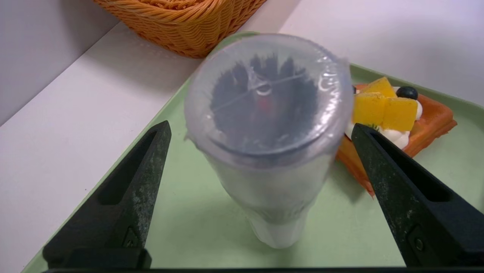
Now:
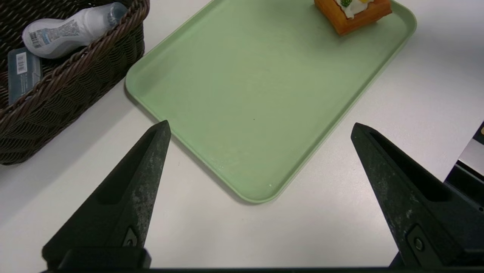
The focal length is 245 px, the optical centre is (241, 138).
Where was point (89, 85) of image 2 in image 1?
out of view
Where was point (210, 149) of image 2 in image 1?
out of view
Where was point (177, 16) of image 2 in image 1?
[64, 194]
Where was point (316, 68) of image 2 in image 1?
out of view
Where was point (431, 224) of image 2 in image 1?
on the gripper
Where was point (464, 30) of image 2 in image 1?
out of view
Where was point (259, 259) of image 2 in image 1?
out of view
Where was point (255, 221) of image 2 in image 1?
out of view
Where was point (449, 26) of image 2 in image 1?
out of view
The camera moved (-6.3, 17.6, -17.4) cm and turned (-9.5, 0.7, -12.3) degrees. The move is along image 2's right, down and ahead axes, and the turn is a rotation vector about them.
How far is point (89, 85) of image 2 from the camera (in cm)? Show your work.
Match in image 1: out of view, so can't triangulate
Depth ≈ 30.5 cm
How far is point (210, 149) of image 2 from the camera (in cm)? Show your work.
Match in image 1: out of view, so can't triangulate
Depth ≈ 31.6 cm
